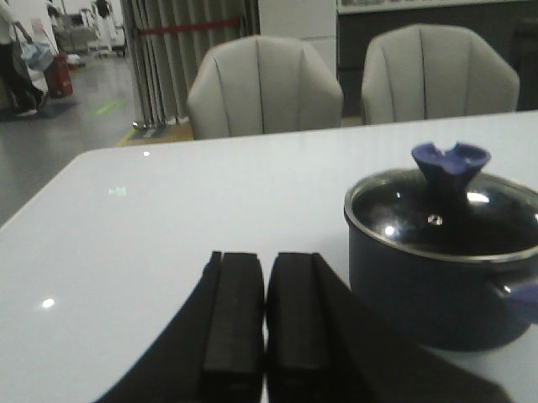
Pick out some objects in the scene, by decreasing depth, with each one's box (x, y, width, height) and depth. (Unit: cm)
1. beige upholstered chair: [187, 36, 156, 103], 135.2 cm
2. beige upholstered chair: [361, 24, 159, 100], 134.5 cm
3. black cooking pot: [345, 144, 193, 206], 27.9 cm

